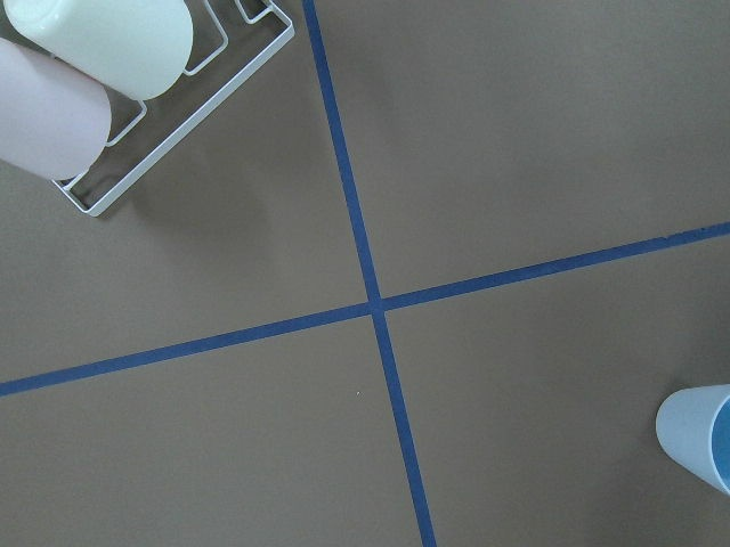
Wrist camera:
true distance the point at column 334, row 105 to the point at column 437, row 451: 28.6 centimetres
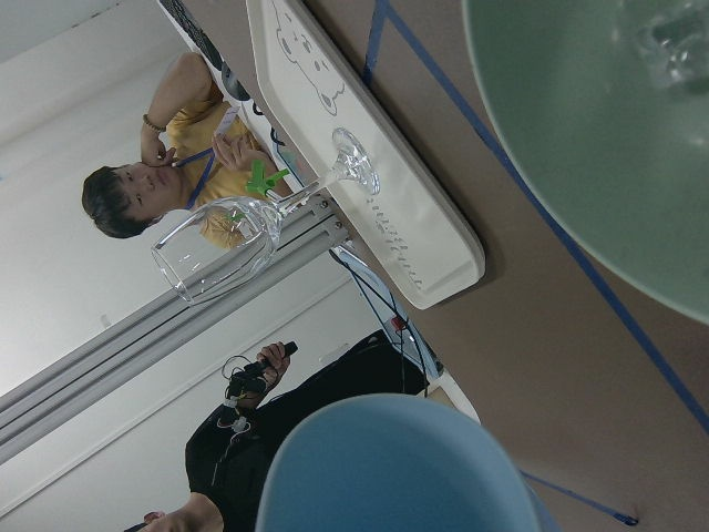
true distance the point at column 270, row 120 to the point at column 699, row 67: 59.4 centimetres
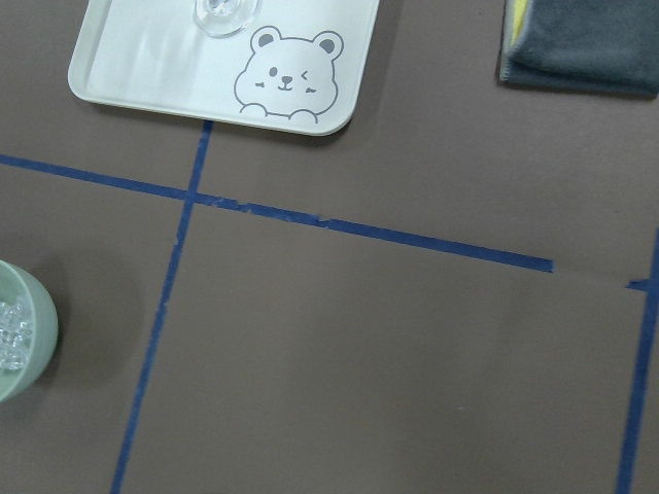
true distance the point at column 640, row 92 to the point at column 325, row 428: 36.9 centimetres
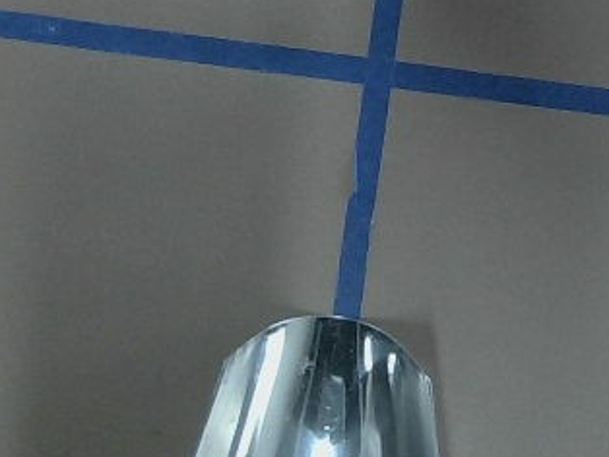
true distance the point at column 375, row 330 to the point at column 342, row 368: 1.8 centimetres
